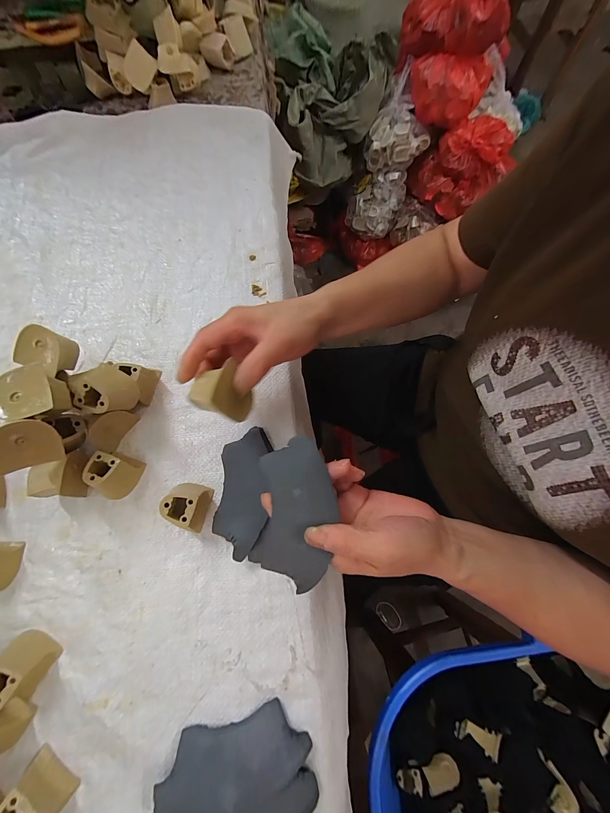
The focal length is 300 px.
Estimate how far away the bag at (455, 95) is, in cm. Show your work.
Opposite edges: (409, 79), (491, 79)
Physical size ≈ 23.8 cm
Size in the image = 491 - 409 = 82 px
Distance from the camera = focal length × physical size / size in the image = 300 × 23.8 / 82 = 87.1 cm
